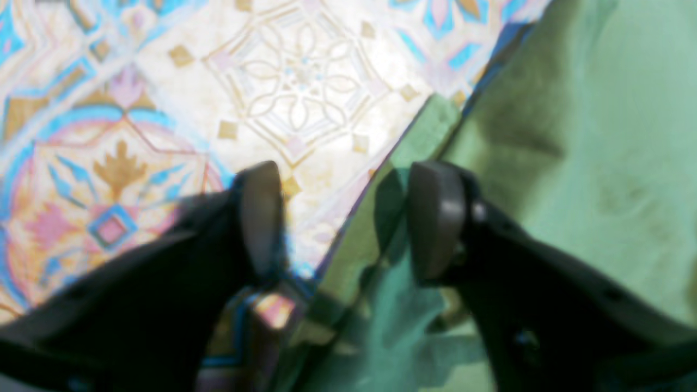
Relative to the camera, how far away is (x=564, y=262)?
0.064 m

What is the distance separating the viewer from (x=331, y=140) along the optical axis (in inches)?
4.59

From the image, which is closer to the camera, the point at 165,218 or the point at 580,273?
the point at 580,273

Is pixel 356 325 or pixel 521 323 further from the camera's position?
pixel 356 325

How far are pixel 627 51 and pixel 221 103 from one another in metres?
0.204

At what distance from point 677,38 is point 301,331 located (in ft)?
0.804

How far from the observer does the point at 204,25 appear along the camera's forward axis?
0.109 m

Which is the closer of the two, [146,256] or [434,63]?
[146,256]

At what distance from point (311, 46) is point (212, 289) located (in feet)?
0.310

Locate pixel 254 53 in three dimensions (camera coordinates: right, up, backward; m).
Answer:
(-0.038, 0.055, -0.112)

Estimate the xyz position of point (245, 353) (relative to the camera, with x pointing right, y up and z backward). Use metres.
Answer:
(-0.040, -0.057, -0.108)

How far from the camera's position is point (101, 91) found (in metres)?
0.101

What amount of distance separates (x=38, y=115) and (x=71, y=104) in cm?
1.1

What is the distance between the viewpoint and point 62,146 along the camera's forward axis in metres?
0.098

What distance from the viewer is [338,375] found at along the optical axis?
0.111m

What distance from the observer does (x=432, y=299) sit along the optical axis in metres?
0.106

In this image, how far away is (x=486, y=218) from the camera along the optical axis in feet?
0.264

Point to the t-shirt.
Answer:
(572, 164)
